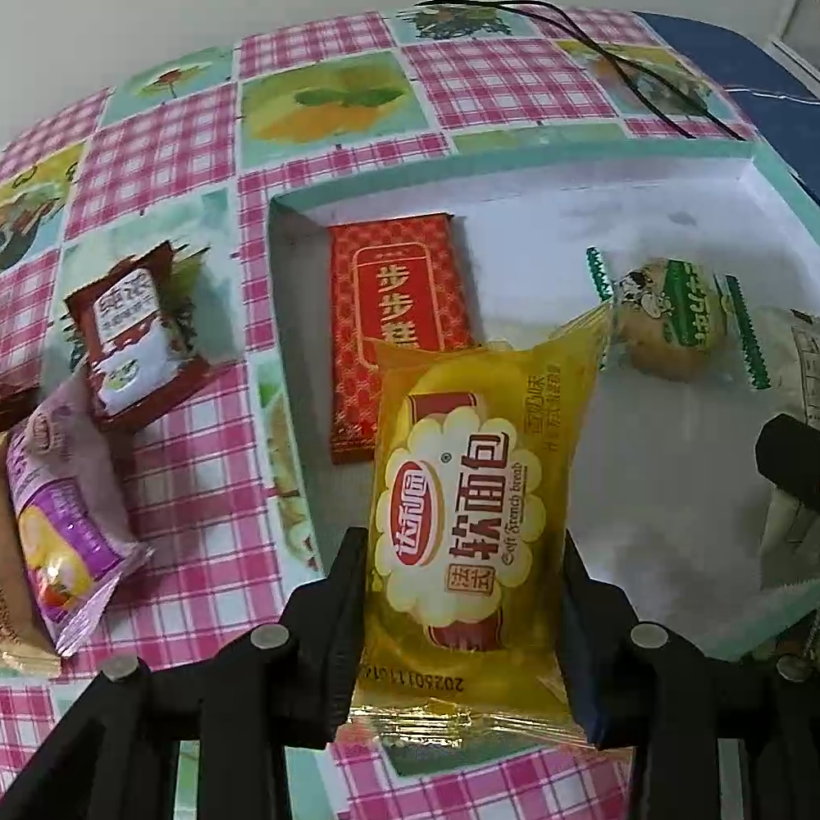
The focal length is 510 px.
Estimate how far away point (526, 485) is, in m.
0.094
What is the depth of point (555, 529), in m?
0.097
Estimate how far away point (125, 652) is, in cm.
15.1
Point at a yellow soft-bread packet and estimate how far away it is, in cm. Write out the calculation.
Location: (480, 429)
Endpoints: (371, 515), (564, 527)
Size in the image = √((564 − 371)² + (527 − 515)²) = 193 px
True size ≈ 3.9 cm
Depth = focal length × true size / size in the image = 510 × 3.9 / 193 = 10.3 cm
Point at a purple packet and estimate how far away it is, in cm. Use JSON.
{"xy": [79, 544], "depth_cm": 13.3}
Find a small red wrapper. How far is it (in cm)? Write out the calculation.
Location: (398, 288)
Endpoints: (333, 338), (471, 338)
Size in the image = 471 − 333 = 138 px
True size ≈ 5.5 cm
Depth = focal length × true size / size in the image = 510 × 5.5 / 138 = 20.3 cm
